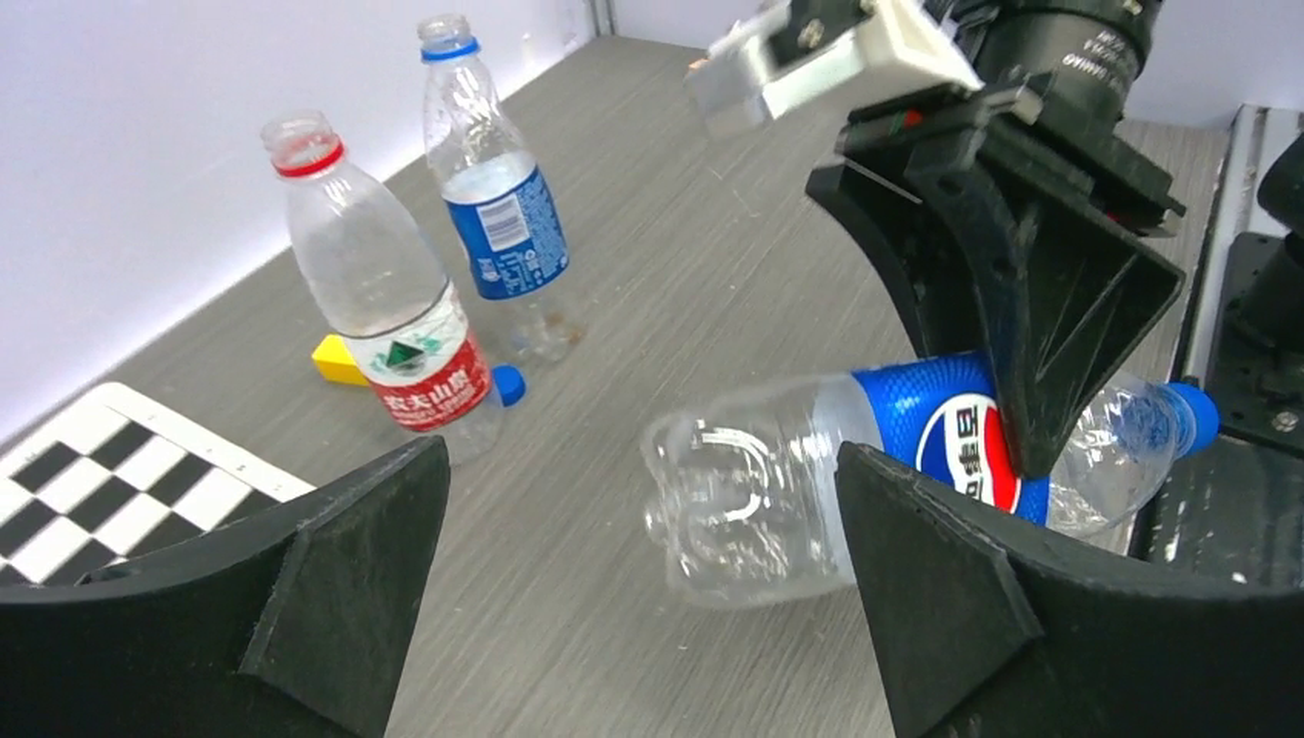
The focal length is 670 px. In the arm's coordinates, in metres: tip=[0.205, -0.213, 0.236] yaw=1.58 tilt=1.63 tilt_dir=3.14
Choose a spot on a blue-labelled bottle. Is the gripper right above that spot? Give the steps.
Blue-labelled bottle: pixel (482, 162)
Where the gripper would land: (710, 737)
Error right in the image ≈ -0.100 m
Error up in the image ≈ 0.257 m
Image right, in the arm's axes = (cos(yaw), sin(yaw)) = (cos(1.58), sin(1.58)) = (-0.009, 1.000)
Image up, in the arm's axes = (-sin(yaw), cos(yaw)) = (-1.000, -0.009)
Move = error right * image right + error up * image up = -0.100 * (-0.009, 1.000) + 0.257 * (-1.000, -0.009) = (-0.256, -0.102) m
Target = tip + move = (0.205, -0.213) + (-0.256, -0.102) = (-0.051, -0.315) m
Length of the move = sqrt((-0.256)^2 + (-0.102)^2) = 0.276 m
Lined up (within 0.02 m)? 0.276 >= 0.02, so no
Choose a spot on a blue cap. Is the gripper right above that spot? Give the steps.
Blue cap: pixel (1201, 406)
Where the gripper would land: (710, 737)
Error right in the image ≈ 0.210 m
Error up in the image ≈ 0.079 m
Image right, in the arm's axes = (cos(yaw), sin(yaw)) = (cos(1.58), sin(1.58)) = (-0.009, 1.000)
Image up, in the arm's axes = (-sin(yaw), cos(yaw)) = (-1.000, -0.009)
Move = error right * image right + error up * image up = 0.210 * (-0.009, 1.000) + 0.079 * (-1.000, -0.009) = (-0.081, 0.209) m
Target = tip + move = (0.205, -0.213) + (-0.081, 0.209) = (0.124, -0.004) m
Length of the move = sqrt((-0.081)^2 + 0.209^2) = 0.224 m
Lined up (within 0.02 m)? 0.224 >= 0.02, so no
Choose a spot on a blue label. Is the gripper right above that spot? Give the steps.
Blue label: pixel (509, 226)
Where the gripper would land: (710, 737)
Error right in the image ≈ -0.096 m
Error up in the image ≈ 0.254 m
Image right, in the arm's axes = (cos(yaw), sin(yaw)) = (cos(1.58), sin(1.58)) = (-0.009, 1.000)
Image up, in the arm's axes = (-sin(yaw), cos(yaw)) = (-1.000, -0.009)
Move = error right * image right + error up * image up = -0.096 * (-0.009, 1.000) + 0.254 * (-1.000, -0.009) = (-0.253, -0.098) m
Target = tip + move = (0.205, -0.213) + (-0.253, -0.098) = (-0.048, -0.311) m
Length of the move = sqrt((-0.253)^2 + (-0.098)^2) = 0.271 m
Lined up (within 0.02 m)? 0.271 >= 0.02, so no
